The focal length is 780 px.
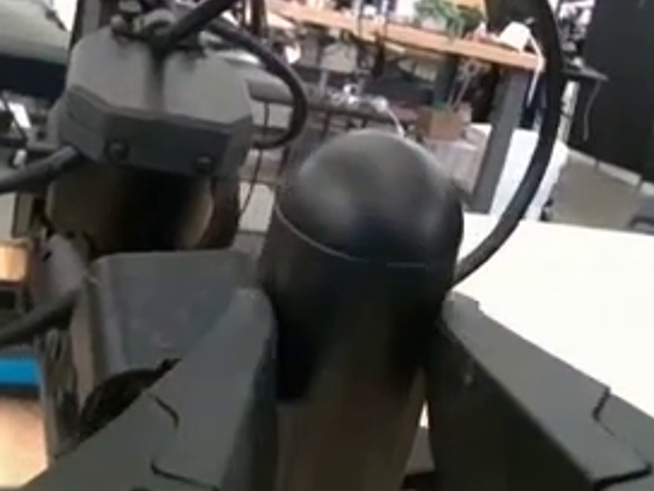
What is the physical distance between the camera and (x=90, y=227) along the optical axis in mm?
248

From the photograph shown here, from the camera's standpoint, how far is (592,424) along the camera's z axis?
0.229 feet

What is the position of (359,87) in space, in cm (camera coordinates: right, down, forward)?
(11.5, -57.9, 282.5)

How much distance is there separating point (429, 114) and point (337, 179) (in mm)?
3108

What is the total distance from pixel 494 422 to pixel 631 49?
15.929 feet

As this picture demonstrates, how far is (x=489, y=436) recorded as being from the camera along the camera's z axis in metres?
0.082

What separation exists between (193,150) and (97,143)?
0.093 feet

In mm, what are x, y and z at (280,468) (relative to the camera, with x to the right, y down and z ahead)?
(-7, 30, 108)

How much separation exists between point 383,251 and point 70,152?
169mm

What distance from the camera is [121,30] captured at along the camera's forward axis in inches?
9.94

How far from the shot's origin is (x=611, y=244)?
4.501ft

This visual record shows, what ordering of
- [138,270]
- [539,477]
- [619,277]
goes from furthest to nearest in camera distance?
[619,277]
[138,270]
[539,477]

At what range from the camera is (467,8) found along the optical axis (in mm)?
2795

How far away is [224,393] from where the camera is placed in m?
0.074

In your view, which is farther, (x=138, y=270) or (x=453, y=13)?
(x=453, y=13)

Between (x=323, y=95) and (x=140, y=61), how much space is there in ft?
8.281

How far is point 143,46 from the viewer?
0.249 metres

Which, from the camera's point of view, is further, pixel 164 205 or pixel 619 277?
pixel 619 277

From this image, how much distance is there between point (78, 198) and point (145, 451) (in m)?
0.196

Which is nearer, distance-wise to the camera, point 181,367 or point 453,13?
point 181,367

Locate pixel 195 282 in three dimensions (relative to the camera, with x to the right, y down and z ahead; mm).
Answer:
(-33, 9, 194)

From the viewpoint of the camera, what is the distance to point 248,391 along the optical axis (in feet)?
0.247

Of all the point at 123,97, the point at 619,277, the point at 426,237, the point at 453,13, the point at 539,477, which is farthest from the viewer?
the point at 453,13
